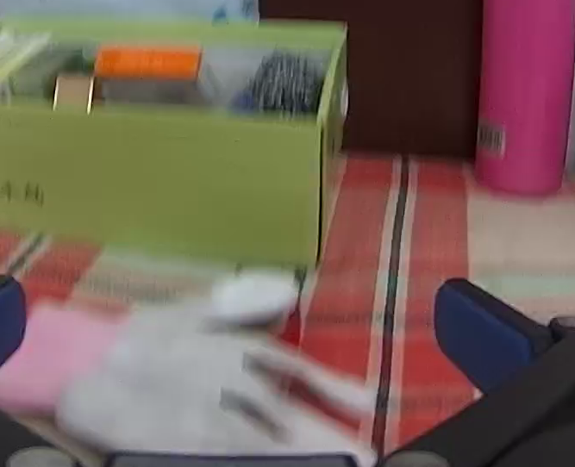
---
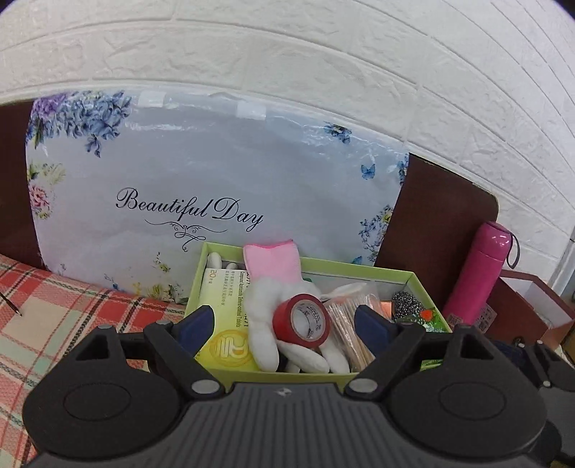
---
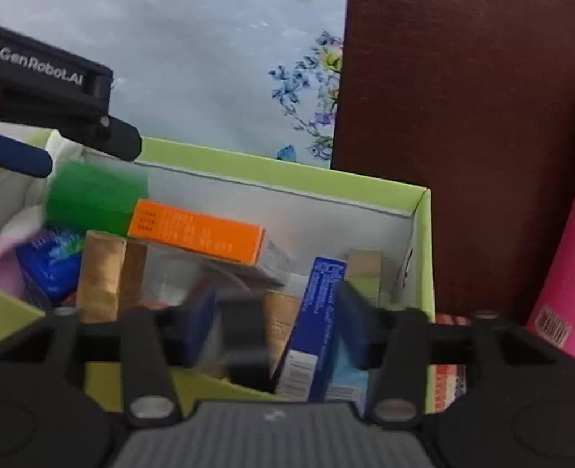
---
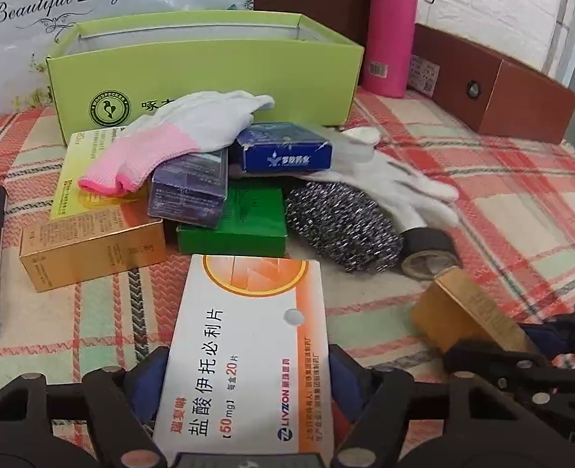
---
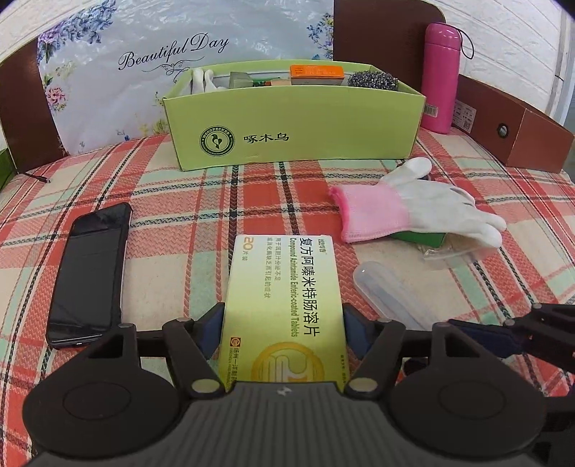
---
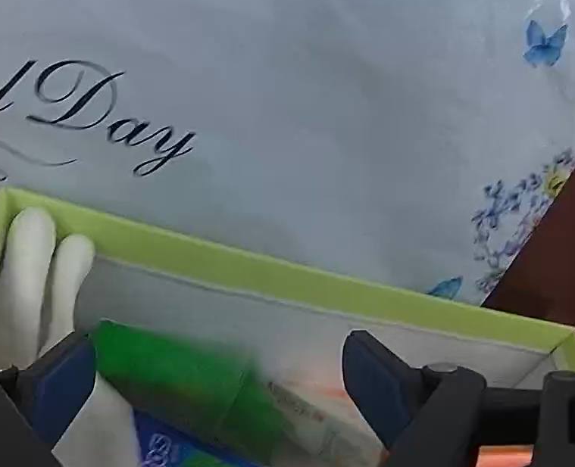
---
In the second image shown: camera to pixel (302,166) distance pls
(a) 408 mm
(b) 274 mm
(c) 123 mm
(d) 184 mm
(b) 274 mm
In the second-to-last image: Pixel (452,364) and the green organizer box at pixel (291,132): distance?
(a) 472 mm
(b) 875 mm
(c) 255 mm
(c) 255 mm
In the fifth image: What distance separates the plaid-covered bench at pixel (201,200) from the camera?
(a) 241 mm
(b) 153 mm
(a) 241 mm
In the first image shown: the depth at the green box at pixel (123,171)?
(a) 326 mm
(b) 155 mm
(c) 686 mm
(a) 326 mm
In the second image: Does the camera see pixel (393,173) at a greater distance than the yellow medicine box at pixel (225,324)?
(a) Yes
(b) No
(a) Yes
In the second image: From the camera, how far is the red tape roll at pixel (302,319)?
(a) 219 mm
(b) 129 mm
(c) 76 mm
(a) 219 mm
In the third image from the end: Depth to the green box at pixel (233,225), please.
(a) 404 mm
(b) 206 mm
(b) 206 mm
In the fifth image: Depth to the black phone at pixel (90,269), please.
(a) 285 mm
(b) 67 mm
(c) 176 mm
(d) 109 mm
(c) 176 mm
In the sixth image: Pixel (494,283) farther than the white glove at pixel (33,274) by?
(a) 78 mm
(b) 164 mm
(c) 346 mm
(a) 78 mm
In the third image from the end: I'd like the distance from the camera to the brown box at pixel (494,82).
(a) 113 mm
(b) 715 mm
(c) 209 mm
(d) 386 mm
(d) 386 mm
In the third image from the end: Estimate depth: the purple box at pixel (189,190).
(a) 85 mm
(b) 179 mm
(b) 179 mm
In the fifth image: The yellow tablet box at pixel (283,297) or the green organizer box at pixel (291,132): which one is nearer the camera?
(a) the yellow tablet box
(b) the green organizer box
(a) the yellow tablet box
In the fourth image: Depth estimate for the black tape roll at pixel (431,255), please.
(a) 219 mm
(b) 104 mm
(a) 219 mm
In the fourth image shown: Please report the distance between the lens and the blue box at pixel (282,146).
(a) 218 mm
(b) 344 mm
(a) 218 mm
